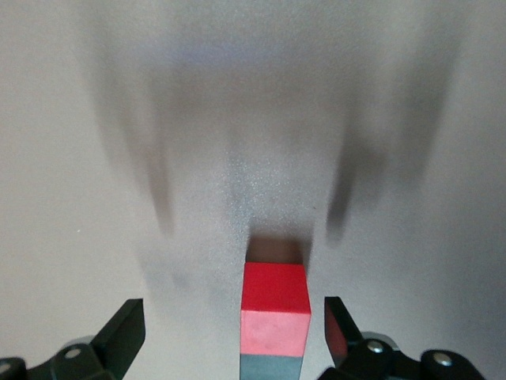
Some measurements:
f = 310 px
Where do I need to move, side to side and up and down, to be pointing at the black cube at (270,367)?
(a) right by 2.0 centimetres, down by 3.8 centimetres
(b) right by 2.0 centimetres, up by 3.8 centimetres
a

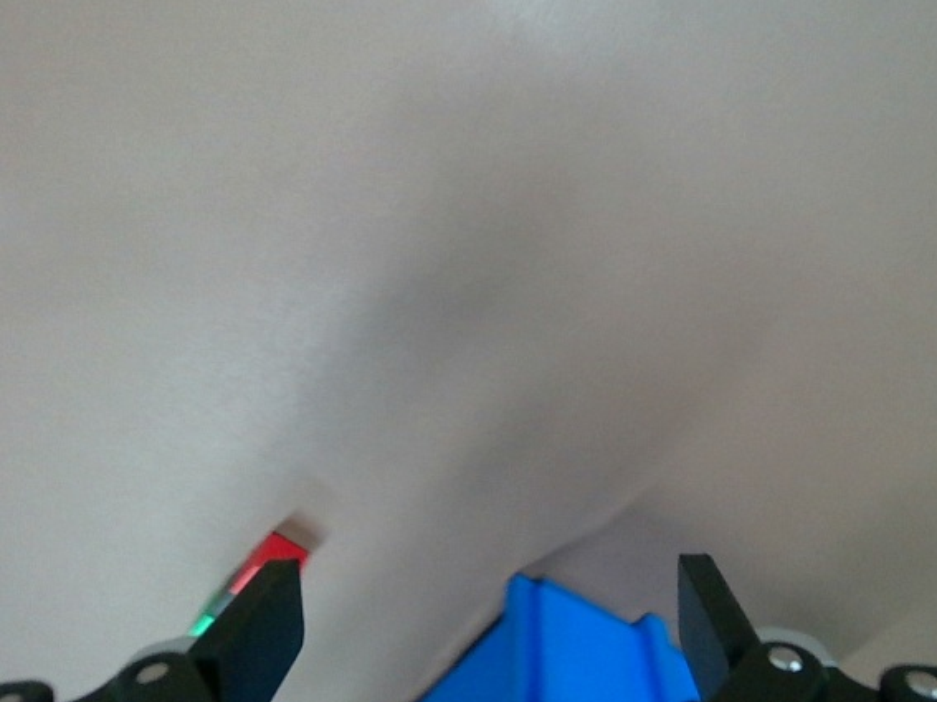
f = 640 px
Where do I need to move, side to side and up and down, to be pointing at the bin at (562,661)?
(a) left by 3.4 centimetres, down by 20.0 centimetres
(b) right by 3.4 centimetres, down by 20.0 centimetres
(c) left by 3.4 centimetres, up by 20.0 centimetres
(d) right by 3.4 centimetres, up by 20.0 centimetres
b

